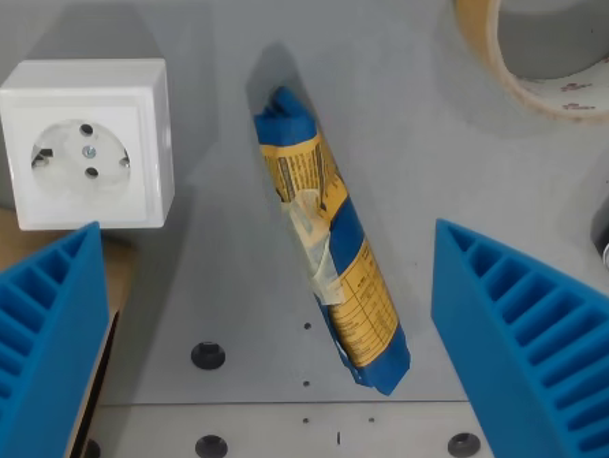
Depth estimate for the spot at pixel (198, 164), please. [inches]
15 in
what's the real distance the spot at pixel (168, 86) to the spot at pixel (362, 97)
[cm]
9 cm
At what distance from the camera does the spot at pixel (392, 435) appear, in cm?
46 cm
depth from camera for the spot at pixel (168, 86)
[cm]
37 cm
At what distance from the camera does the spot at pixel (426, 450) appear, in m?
0.46 m
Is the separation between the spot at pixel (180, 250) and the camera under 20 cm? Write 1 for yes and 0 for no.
0
